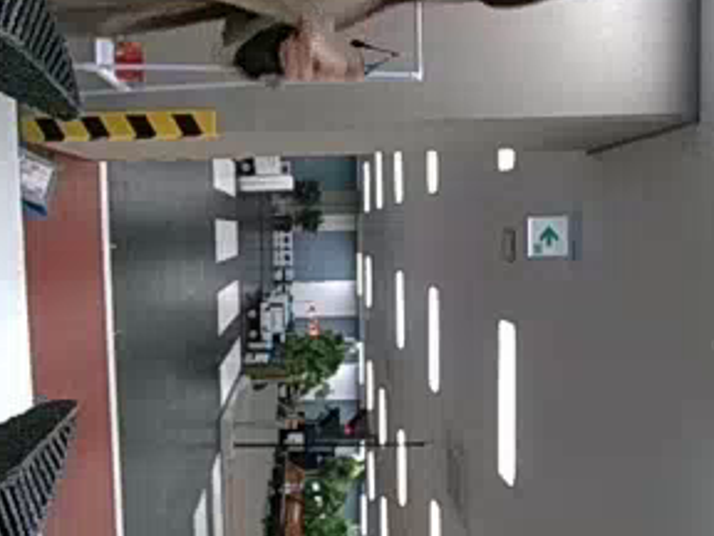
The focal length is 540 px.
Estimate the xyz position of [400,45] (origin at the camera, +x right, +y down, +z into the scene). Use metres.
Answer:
(0.164, -0.871, 2.118)

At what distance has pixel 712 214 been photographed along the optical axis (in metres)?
2.182

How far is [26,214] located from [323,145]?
53.03 inches

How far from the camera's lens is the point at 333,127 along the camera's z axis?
215.8 centimetres

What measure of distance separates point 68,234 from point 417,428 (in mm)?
6411

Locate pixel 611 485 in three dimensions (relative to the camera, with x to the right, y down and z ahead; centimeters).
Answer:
(129.9, 112.1, 294.5)

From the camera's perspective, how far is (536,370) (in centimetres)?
382.3

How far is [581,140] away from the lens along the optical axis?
8.822ft

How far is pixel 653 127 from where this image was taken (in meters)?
2.400

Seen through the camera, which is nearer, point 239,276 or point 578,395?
point 578,395

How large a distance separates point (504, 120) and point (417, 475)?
21.817 ft

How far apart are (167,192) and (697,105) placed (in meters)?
3.645

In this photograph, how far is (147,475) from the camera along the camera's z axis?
12.203 ft

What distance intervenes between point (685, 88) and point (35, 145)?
2.675m

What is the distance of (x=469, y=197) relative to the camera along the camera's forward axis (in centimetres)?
524.4

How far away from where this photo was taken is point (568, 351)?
3.365 m

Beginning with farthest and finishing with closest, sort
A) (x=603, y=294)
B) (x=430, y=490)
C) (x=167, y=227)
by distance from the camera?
(x=430, y=490) → (x=167, y=227) → (x=603, y=294)

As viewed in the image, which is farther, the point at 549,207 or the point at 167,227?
the point at 167,227

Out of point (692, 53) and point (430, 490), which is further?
point (430, 490)

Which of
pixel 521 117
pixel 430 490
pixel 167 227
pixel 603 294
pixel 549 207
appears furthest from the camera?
pixel 430 490

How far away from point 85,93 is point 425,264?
224.44 inches

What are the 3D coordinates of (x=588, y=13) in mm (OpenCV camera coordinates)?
(890, -987, 2165)

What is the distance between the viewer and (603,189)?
9.598 ft
